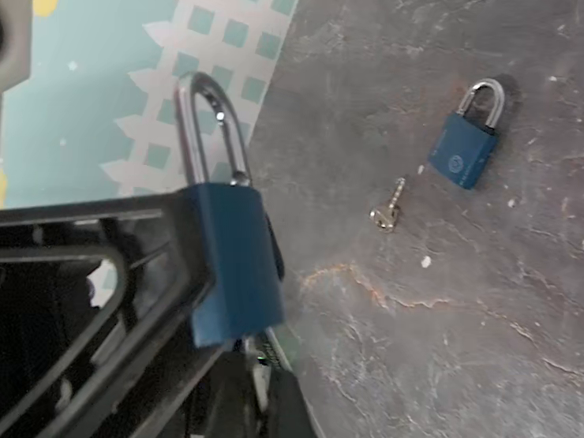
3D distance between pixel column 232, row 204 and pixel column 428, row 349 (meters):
0.284
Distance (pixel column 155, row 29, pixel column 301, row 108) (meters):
0.229
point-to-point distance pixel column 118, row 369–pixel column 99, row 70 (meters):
0.612
